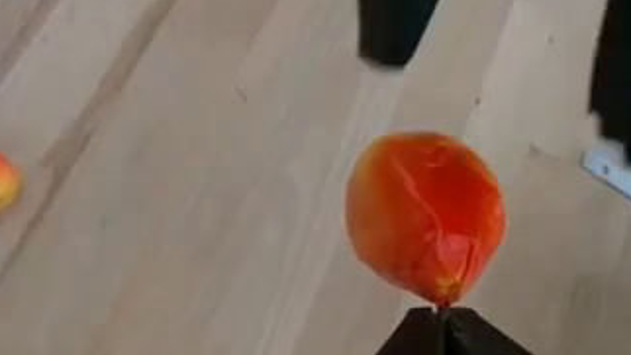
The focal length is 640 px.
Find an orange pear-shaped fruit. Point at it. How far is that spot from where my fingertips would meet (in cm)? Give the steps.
Where the fingertips would meet: pixel (437, 333), depth: about 10.9 cm
Orange pear-shaped fruit: pixel (426, 222), depth: about 10.5 cm
Forward = object depth - fingertip depth = 10.5 - 10.9 = -0.4 cm
Right of the fingertips: about -0.2 cm
Down from the fingertips: about -1.9 cm
Total distance = sqrt(forward^2 + right^2 + down^2) = sqrt((-0.4)^2 + (-0.2)^2 + (-1.9)^2) = 2.0 cm
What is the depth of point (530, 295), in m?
0.402
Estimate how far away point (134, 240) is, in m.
0.314
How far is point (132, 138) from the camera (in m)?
0.323
